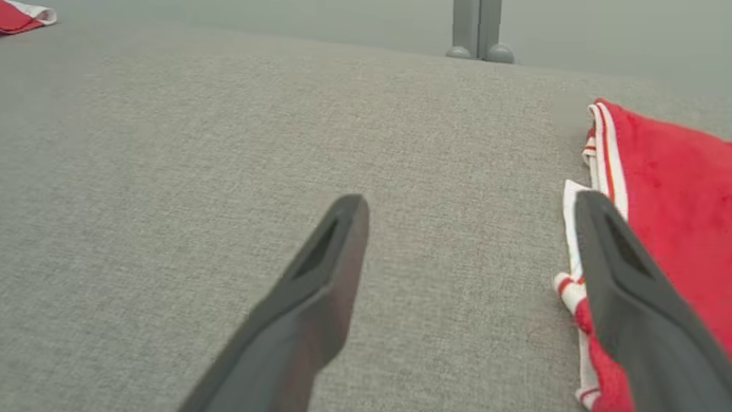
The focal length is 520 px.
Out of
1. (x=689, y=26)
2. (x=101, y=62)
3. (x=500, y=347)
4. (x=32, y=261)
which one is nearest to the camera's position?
(x=500, y=347)

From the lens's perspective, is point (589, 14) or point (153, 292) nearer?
point (153, 292)

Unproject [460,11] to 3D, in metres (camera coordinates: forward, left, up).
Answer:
(0.701, -0.131, 0.273)

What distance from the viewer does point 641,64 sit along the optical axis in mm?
673

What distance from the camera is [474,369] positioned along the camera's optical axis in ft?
0.693

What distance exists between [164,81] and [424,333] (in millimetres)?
290

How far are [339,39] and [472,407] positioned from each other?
26.72 inches

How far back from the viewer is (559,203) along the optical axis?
0.909 ft

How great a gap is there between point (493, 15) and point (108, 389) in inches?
25.26

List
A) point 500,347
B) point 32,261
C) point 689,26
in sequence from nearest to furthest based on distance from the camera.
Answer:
point 500,347 → point 32,261 → point 689,26

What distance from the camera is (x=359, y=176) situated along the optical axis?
0.302 meters

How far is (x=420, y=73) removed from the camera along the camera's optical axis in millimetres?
416

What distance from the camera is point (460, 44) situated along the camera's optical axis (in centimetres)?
73.5

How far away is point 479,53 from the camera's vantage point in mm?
738

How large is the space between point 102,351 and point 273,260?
0.250ft

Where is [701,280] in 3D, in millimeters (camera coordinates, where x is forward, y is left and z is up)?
(207, -144, -33)

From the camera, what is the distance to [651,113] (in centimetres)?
35.3

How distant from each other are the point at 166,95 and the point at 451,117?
0.203m

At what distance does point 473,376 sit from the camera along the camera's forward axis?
0.687ft

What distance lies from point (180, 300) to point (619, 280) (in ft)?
0.694

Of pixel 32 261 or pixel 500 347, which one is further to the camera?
pixel 32 261

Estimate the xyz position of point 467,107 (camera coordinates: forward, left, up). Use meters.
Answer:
(0.362, -0.073, 0.070)
